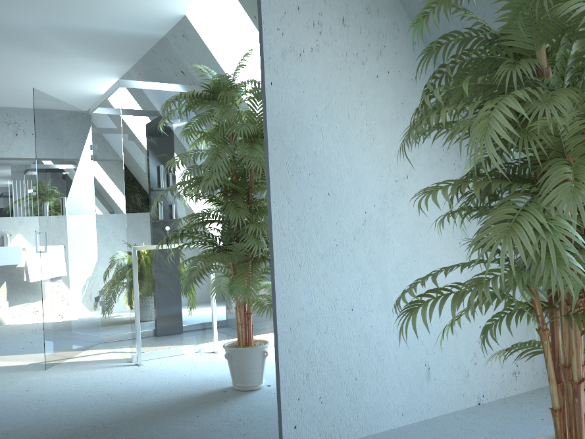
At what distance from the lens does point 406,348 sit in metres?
2.73

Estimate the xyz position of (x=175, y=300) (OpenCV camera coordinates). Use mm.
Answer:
(-440, 304, 2185)

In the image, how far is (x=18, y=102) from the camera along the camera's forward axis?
1.93 metres

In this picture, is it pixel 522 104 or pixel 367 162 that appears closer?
pixel 522 104

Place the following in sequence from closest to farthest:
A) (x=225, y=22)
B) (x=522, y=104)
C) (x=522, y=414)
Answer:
(x=522, y=104), (x=225, y=22), (x=522, y=414)

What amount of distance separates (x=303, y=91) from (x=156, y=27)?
2.16 ft

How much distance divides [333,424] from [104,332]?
1072mm

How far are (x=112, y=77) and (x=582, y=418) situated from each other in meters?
1.86

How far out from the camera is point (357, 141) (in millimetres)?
2632

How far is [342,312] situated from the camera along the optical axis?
2.55 metres

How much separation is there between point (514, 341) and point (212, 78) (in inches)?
82.0

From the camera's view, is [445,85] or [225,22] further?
[225,22]

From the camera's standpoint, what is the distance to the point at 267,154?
240cm

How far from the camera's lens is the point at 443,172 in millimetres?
2897

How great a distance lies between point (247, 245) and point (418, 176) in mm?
965

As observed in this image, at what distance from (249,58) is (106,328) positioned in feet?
3.92

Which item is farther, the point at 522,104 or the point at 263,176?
the point at 263,176

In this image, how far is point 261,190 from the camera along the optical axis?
2.39 m

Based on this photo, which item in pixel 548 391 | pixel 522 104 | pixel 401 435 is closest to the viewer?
pixel 522 104

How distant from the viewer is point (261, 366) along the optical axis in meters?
2.36

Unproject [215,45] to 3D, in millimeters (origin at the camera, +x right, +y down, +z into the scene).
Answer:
(-306, -689, 2310)

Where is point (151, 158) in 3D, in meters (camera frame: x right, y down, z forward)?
(-0.53, -0.22, 2.16)

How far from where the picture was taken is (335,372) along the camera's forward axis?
2525 millimetres
